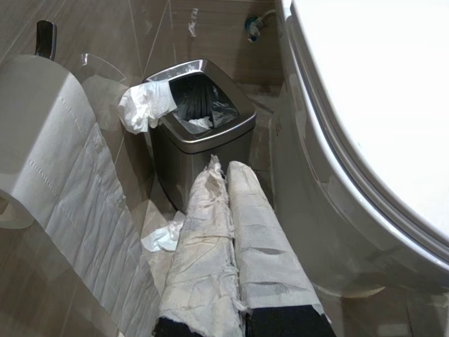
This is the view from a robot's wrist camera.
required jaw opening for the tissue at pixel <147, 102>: 4.2 in
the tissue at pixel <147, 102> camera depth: 26.9 in
